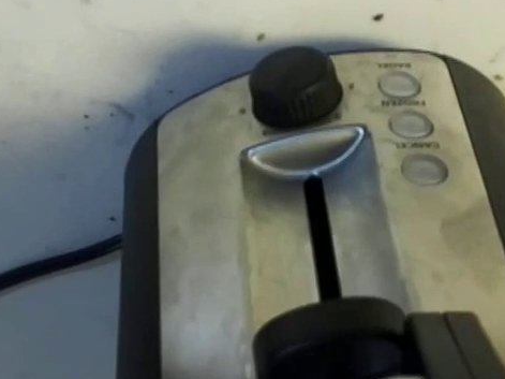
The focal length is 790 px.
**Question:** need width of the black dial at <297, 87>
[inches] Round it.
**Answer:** The black dial at <297, 87>: about 1 inch.

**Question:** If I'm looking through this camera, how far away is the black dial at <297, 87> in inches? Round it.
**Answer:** About 9 inches.

